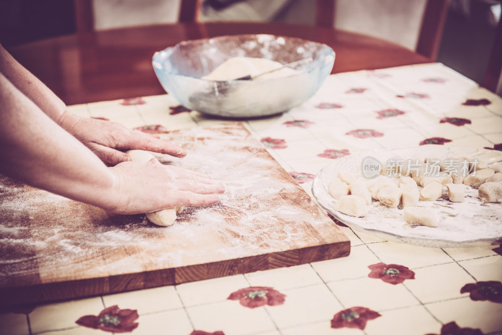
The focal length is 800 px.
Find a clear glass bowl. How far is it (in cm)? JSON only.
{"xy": [241, 93], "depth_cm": 116.9}
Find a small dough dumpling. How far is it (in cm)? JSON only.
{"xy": [478, 177], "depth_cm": 97.7}
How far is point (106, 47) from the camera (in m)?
1.539
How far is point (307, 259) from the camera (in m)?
0.881
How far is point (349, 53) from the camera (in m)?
1.537
